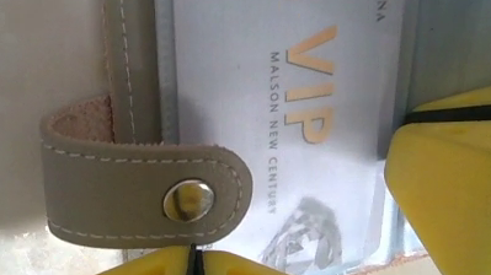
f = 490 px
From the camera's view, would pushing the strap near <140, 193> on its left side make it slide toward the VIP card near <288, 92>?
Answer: yes
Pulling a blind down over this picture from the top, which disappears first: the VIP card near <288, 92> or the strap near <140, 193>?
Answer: the VIP card
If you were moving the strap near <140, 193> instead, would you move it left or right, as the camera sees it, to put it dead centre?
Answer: right
